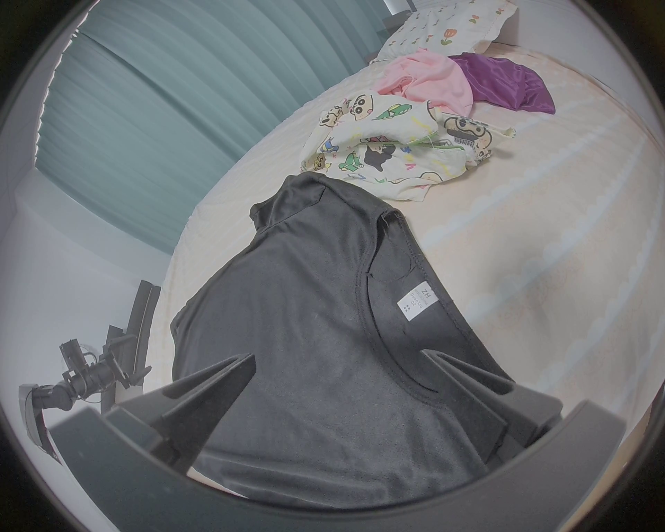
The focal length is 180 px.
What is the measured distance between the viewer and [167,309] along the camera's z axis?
56.0cm

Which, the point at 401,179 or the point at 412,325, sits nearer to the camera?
the point at 412,325

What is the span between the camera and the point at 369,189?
20.9 cm

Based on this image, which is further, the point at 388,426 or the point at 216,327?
the point at 216,327

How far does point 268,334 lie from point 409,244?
19.7cm

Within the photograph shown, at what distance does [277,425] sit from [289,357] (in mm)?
80

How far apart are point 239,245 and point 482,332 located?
431 mm

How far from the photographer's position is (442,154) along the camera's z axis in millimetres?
143

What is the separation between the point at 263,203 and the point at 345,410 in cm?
37.1

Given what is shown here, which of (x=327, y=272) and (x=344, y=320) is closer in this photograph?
(x=344, y=320)

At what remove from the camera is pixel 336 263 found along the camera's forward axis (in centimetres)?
20.1

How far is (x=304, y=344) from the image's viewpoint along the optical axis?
18.2cm

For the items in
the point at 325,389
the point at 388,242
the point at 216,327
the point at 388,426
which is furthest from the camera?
the point at 216,327

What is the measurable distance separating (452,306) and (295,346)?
16.0 cm

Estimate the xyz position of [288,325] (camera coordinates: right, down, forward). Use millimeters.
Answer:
(-51, 70, 204)

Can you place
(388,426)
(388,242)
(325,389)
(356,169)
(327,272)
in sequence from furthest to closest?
1. (356,169)
2. (327,272)
3. (388,242)
4. (325,389)
5. (388,426)

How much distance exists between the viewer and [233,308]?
0.919ft

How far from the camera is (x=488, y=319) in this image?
0.354 feet

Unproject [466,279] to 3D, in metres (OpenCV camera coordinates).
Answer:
(0.113, 0.011, 0.129)

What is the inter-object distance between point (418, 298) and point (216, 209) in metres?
0.825

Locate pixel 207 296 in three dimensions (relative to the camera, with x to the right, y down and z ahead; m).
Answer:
(-0.282, 0.068, 0.355)

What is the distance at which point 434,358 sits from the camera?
76mm

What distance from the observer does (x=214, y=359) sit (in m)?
0.257
